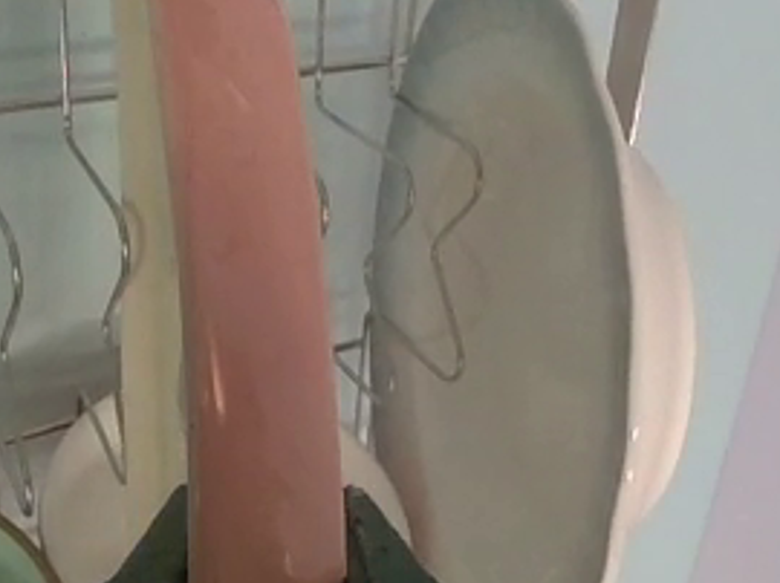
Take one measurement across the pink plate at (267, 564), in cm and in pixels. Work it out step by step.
True size ≈ 1.3 cm
Edge pixels: (187, 431), (334, 420)
Size in pixels = √((334 − 187)² + (431 − 420)²) = 147 px
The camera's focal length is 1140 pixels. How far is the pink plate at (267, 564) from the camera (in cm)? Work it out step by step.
Depth = focal length × true size ÷ size in pixels = 1140 × 1.3 ÷ 147 = 10.1 cm
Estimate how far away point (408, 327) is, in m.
0.390
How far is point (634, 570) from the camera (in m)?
0.680
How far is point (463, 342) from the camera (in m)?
0.357
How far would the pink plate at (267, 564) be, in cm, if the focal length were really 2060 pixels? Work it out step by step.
Depth = focal length × true size ÷ size in pixels = 2060 × 1.3 ÷ 147 = 18.2 cm
